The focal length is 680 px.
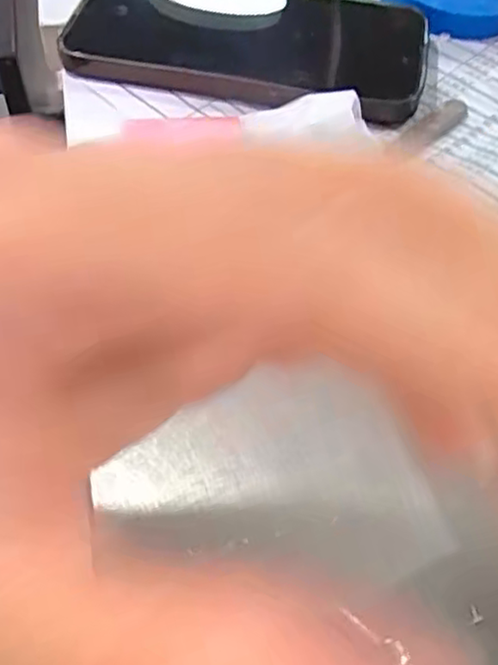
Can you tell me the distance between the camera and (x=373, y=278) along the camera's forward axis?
0.097m

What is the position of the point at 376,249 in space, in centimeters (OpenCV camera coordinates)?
(1.8, -1.1, 9.3)

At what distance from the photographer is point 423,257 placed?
0.311ft

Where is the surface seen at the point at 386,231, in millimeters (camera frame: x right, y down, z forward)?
(19, -14, 91)

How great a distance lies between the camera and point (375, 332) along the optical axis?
104mm

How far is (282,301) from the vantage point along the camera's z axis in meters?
0.098

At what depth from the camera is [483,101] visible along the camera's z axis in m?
0.307

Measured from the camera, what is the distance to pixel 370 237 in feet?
0.301

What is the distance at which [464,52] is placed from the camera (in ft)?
1.066

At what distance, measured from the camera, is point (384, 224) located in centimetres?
9.0

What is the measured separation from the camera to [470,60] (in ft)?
1.058
